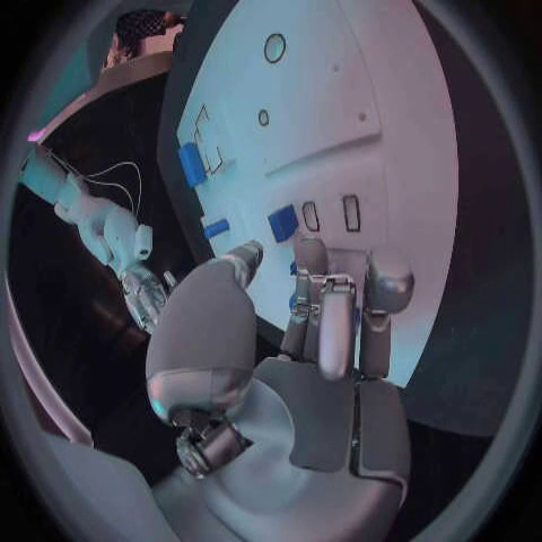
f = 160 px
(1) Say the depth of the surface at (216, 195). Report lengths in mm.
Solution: ~231 millimeters
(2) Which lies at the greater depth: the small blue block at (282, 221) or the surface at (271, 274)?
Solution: The surface at (271, 274)
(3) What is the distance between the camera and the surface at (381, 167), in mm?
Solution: ~77 millimeters
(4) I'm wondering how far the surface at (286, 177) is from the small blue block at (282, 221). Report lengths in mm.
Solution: ~35 millimeters
